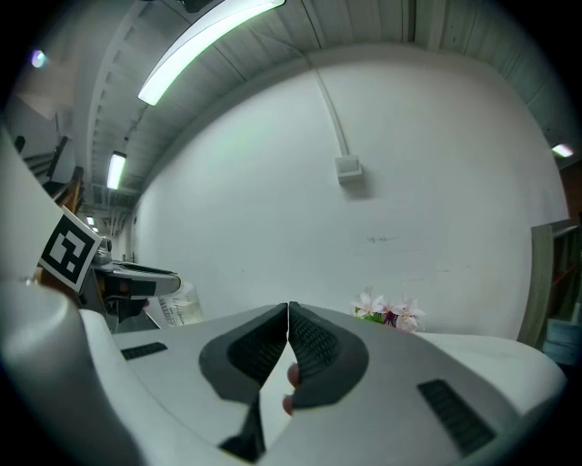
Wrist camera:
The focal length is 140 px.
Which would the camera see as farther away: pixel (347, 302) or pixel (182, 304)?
It's pixel (347, 302).
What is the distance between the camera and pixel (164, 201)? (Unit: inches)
It's roughly 43.0 inches from the lens.
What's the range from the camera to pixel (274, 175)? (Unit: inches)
That's 23.2 inches.
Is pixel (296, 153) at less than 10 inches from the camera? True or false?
False
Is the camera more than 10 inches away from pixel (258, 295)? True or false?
True
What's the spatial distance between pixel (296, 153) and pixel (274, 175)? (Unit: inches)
They're about 5.5 inches apart.
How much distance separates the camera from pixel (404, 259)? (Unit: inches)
It's roughly 15.0 inches from the lens.
